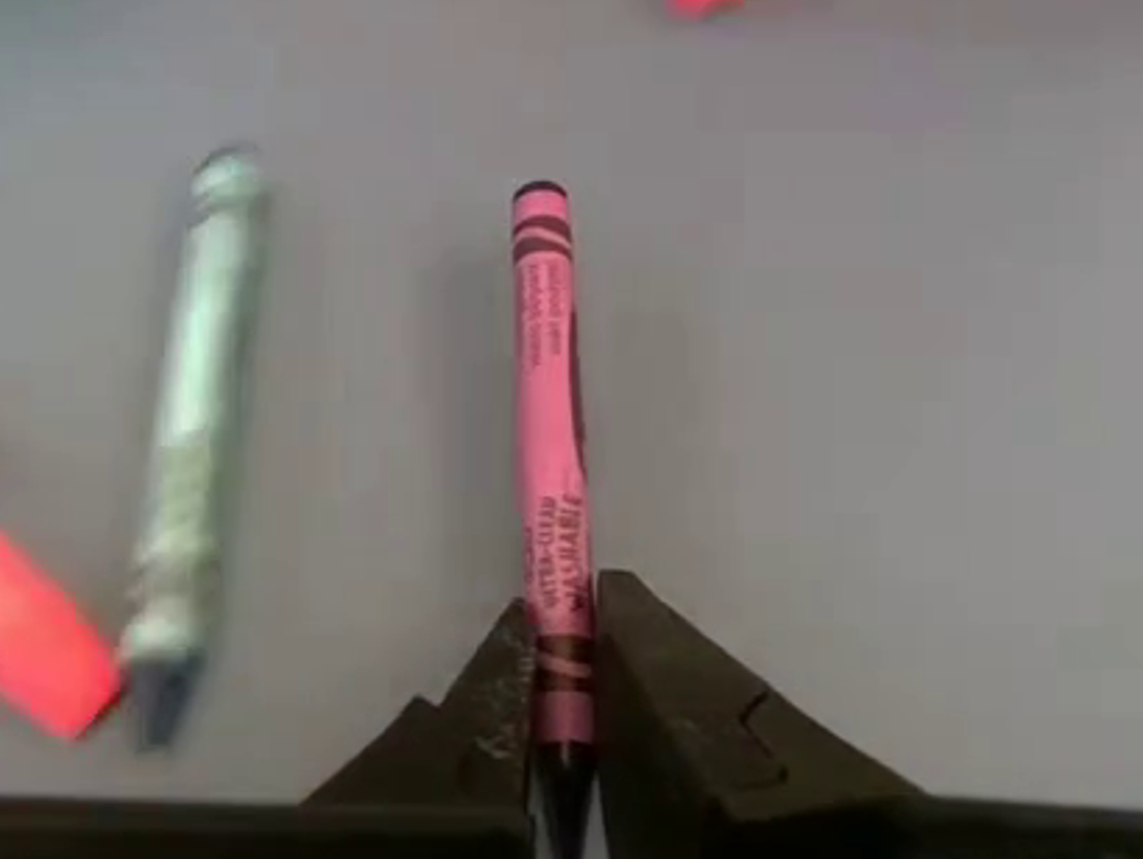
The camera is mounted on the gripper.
Prompt: Hey, how wide's the grey-green crayon at (182, 433)?
Response: 0.5 inches

Prompt: Can you measure the grey-green crayon at (182, 433) to the magenta crayon at (547, 458)?
Response: 2.0 inches

